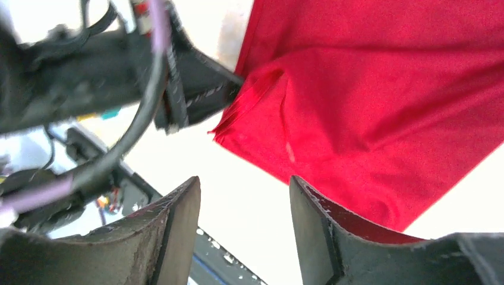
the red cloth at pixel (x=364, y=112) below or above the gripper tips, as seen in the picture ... Above
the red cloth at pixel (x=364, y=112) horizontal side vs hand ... Right
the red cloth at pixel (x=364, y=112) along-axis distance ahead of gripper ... 9.0 centimetres
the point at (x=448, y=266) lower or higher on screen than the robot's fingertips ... Lower
